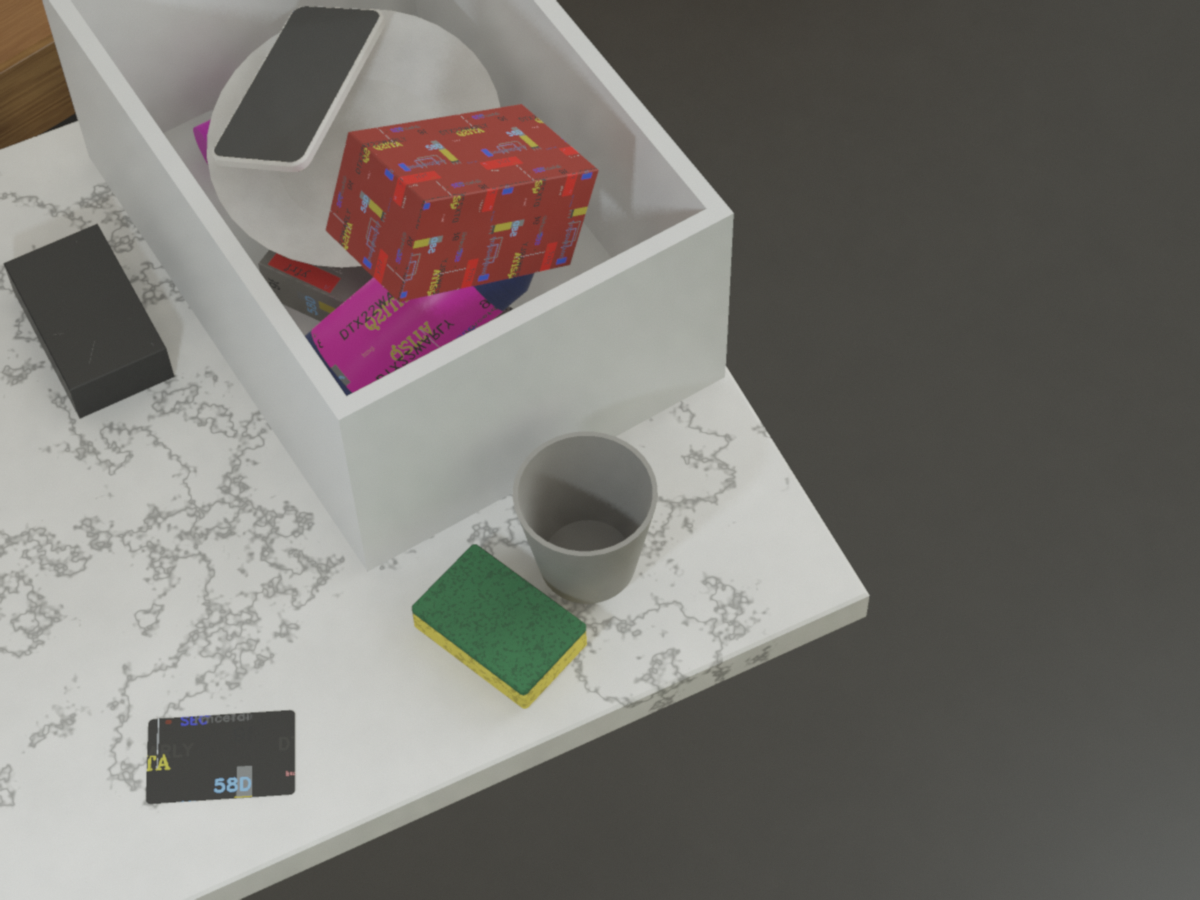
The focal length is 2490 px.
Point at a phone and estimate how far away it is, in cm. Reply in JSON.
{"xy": [299, 89], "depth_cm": 157.3}
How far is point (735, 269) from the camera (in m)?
2.70
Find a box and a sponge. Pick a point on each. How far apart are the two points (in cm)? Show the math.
Box: pixel (89, 320), depth: about 156.5 cm
Sponge: pixel (499, 625), depth: about 145.7 cm
Offset across the image: about 32.0 cm
Depth offset = 156.5 - 145.7 = 10.8 cm
Straight-line distance = sqrt(offset across the image^2 + depth offset^2) = sqrt(32.0^2 + 10.8^2) = 33.8 cm
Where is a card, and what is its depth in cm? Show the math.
Position in the image: (221, 757)
Opposite edges: (147, 761), (295, 752)
Size in the image = sqrt((295 - 147)^2 + (761 - 752)^2) = 148 px
True size: about 8.6 cm
Depth = focal length * true size / size in the image = 2490 * 8.6 / 148 = 144.7 cm
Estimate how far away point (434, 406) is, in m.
1.41
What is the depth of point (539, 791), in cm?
238.0
